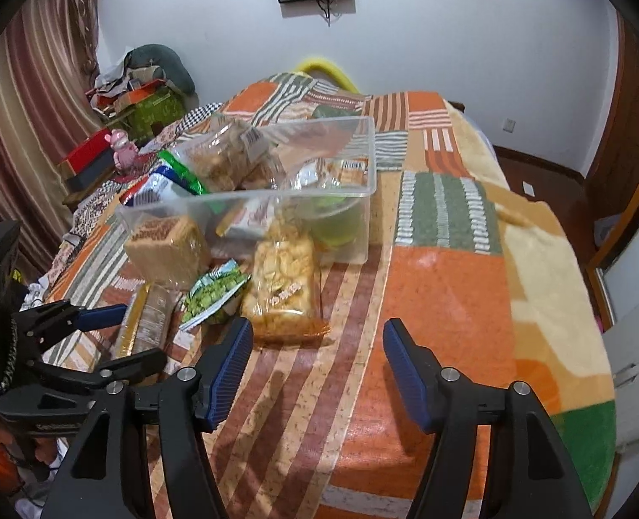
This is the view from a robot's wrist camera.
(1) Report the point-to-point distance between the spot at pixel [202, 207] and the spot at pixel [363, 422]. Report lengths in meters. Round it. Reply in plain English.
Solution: Close to 0.19 m.
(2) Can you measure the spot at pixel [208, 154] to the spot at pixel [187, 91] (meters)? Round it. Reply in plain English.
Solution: Roughly 1.78 m.
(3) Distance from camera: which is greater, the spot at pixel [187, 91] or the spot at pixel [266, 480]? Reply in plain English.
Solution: the spot at pixel [187, 91]
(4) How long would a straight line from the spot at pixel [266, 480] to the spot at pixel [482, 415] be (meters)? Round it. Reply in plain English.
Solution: Around 0.11 m, point to point.
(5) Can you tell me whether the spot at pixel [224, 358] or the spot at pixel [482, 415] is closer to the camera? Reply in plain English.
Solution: The spot at pixel [482, 415], by the look of it.
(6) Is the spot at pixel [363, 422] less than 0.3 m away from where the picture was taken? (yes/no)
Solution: yes
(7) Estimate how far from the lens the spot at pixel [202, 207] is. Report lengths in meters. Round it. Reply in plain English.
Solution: That's 0.19 m.
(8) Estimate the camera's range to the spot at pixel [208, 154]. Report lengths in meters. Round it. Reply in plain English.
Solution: Looks like 0.20 m.
